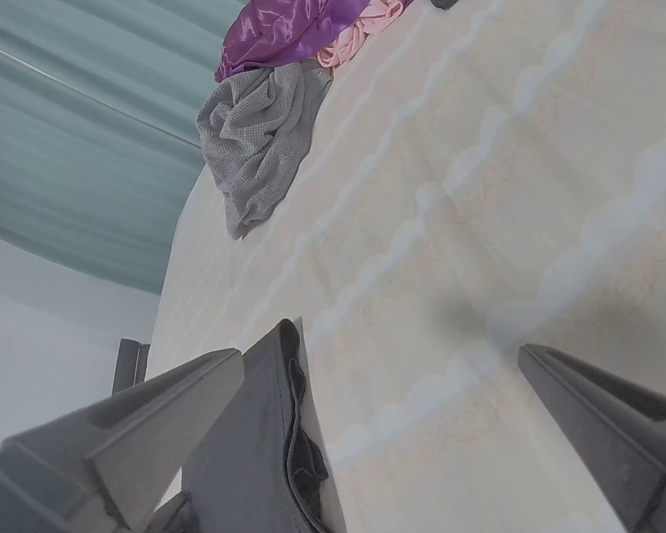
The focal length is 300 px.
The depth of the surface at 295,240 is 276 millimetres.
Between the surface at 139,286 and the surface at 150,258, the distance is 442 millimetres.
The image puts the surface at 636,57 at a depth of 67 millimetres.
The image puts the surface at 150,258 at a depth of 2238 millimetres.
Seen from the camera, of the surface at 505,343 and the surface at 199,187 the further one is the surface at 199,187.
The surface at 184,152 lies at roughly 1576 millimetres from the camera.
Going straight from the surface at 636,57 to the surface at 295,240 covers 268 millimetres.
